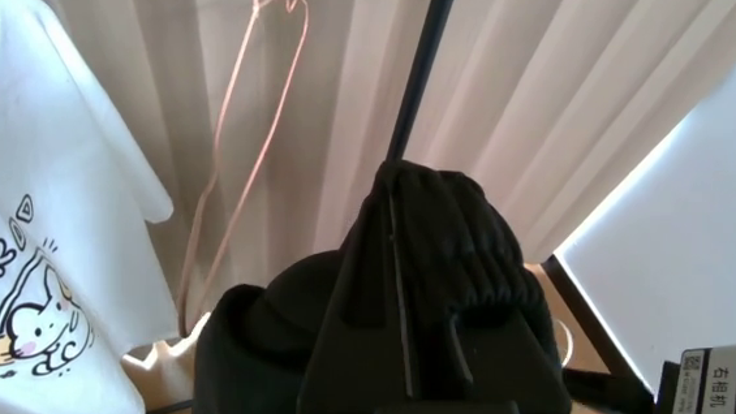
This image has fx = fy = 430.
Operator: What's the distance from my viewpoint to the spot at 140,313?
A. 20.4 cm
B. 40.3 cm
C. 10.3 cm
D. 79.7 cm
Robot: D.
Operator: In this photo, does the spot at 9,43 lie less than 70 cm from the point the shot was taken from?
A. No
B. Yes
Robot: B.
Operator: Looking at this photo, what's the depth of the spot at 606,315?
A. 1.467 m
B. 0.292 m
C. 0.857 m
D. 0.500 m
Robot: A.
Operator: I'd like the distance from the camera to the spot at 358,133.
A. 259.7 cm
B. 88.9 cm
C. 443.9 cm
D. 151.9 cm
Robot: B.
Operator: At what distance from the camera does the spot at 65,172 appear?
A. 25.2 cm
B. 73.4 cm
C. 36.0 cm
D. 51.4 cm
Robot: D.
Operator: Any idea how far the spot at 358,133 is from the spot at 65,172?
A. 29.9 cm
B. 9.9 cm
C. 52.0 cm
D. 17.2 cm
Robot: C.
